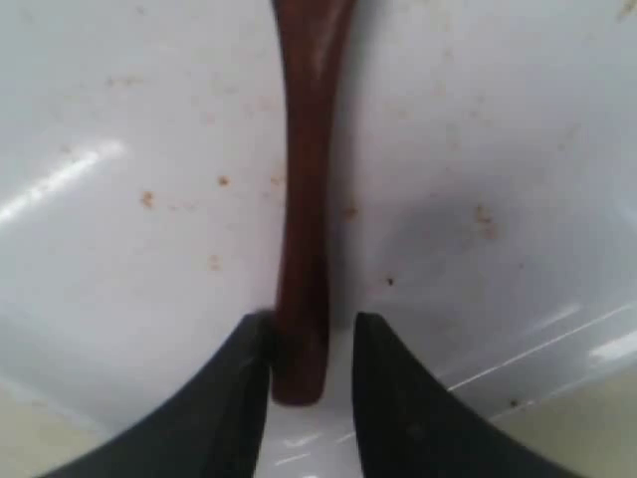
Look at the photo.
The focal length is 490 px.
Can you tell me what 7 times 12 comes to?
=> 7 times 12 is 84.
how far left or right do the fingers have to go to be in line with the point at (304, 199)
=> It comes to 2 millimeters left.
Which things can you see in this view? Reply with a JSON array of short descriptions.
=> ["long dark reddish-brown object", "pale shiny plate-like surface", "small brownish specks", "dark gripper fingertips"]
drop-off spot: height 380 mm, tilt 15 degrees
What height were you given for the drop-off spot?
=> The height given for the drop-off spot is 380 mm.
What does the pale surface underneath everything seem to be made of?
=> It looks like something smooth and glossy, possibly glazed ceramic or plastic.
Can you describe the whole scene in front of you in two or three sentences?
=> I'm looking down at a pale, shiny surface, like a plate or shallow dish, scattered with small brownish specks. A long, dark reddish-brown object lies across it, and the dark tips of my gripper reach in from the bottom on either side of its lower end. The picture is rather blurry.
